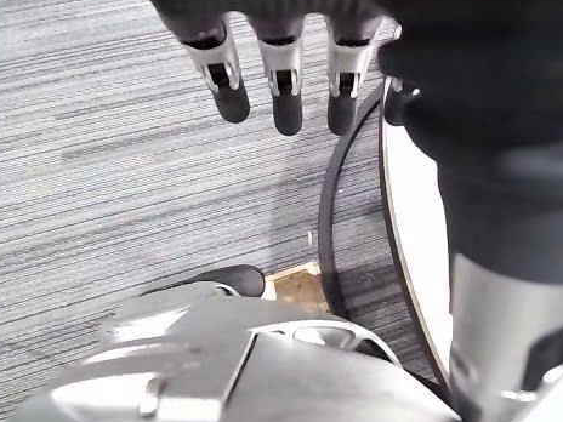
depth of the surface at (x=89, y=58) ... 60.1 cm
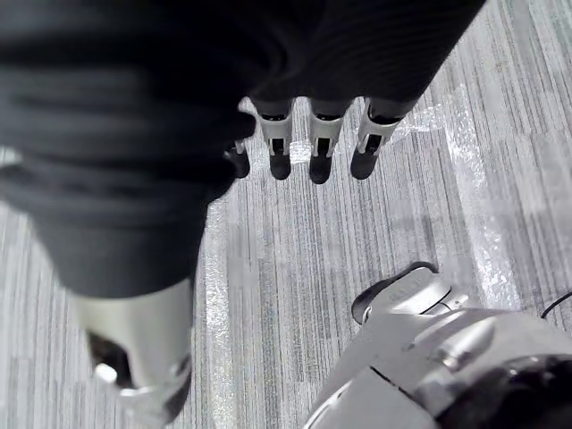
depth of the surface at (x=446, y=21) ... 6.1 cm
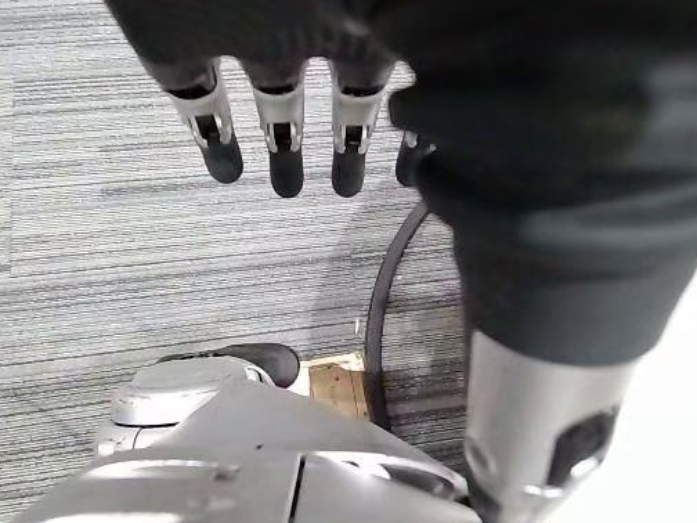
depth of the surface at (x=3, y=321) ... 49.6 cm
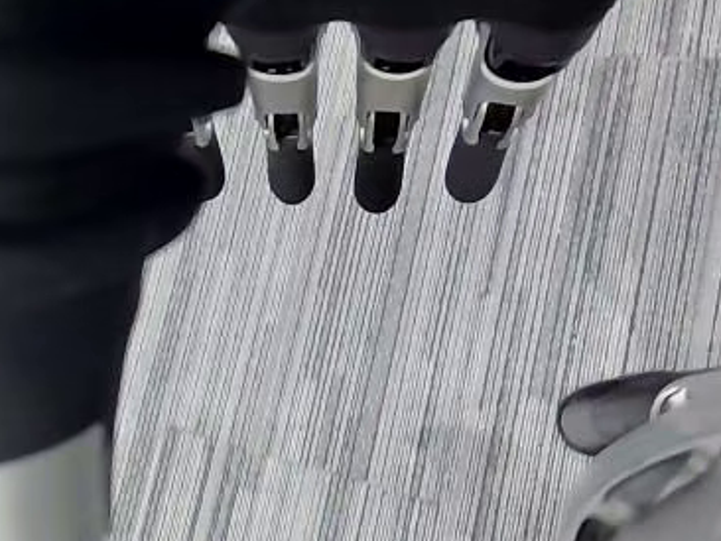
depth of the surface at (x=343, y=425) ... 58.7 cm
